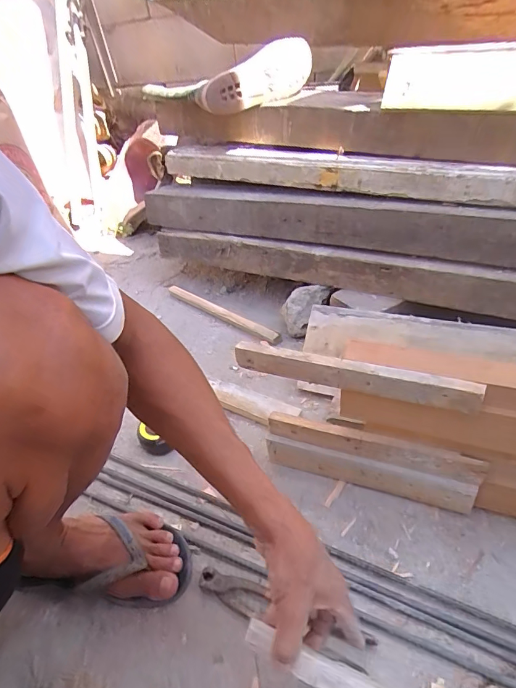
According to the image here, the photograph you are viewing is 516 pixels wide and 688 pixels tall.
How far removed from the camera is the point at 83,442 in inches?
11.72

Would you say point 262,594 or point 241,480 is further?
point 262,594

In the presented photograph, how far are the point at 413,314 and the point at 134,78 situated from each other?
132.1 centimetres

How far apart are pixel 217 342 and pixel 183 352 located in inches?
20.06

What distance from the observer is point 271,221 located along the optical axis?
0.880 metres

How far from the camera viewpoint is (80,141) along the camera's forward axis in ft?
4.520

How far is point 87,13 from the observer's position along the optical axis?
1.237 m

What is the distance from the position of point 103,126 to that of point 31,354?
1593 millimetres

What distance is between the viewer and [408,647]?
0.484 m

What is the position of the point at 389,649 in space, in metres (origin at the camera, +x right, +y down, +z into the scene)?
(0.153, 0.354, 0.485)

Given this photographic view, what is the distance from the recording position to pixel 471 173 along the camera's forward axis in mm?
720

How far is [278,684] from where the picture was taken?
1.535ft

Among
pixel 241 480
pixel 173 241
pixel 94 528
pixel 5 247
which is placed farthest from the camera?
pixel 173 241

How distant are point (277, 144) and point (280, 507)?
751mm

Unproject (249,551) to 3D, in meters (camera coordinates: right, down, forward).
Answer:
(-0.012, 0.289, 0.584)

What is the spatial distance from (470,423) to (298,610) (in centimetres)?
29.6

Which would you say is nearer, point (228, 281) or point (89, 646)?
point (89, 646)

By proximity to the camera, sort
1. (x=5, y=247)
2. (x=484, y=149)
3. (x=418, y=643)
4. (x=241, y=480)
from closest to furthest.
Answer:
1. (x=5, y=247)
2. (x=241, y=480)
3. (x=418, y=643)
4. (x=484, y=149)

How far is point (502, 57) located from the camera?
655mm

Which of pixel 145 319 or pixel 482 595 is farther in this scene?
pixel 482 595

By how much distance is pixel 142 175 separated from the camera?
1446 mm

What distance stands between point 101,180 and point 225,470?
4.687 feet

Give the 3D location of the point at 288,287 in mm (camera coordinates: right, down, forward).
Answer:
(77, -142, 1053)
